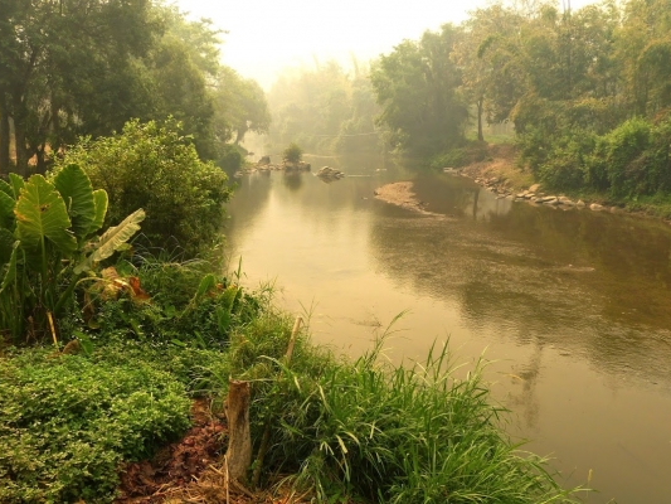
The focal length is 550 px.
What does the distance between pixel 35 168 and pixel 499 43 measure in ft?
84.2

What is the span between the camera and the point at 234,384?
3.23m

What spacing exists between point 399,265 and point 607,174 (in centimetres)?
1165

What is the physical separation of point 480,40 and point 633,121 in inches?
674

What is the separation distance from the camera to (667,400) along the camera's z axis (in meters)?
6.44

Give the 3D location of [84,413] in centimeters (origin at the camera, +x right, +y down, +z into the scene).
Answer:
(-156, 100, 339)

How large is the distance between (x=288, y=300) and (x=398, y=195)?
533 inches

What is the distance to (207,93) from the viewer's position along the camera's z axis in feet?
71.1

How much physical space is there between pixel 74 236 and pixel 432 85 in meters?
37.0

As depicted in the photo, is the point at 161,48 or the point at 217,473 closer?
the point at 217,473

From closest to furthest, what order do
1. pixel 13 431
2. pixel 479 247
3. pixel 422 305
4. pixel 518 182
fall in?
1. pixel 13 431
2. pixel 422 305
3. pixel 479 247
4. pixel 518 182

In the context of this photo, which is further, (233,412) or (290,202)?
(290,202)

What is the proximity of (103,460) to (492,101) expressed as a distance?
32.7 metres

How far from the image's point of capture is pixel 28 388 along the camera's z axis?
348 centimetres

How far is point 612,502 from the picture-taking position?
184 inches

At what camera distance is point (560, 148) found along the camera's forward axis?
2215 centimetres

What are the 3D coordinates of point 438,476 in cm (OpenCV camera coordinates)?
(61, 134, 331)

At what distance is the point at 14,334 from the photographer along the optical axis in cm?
462

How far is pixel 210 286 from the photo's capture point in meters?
5.98

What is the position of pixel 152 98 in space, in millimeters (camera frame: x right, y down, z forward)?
(-5569, -4666, 16702)

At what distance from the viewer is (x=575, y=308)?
9.33m

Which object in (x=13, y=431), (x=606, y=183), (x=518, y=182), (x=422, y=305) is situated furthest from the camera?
(x=518, y=182)

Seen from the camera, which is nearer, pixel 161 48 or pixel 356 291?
pixel 356 291
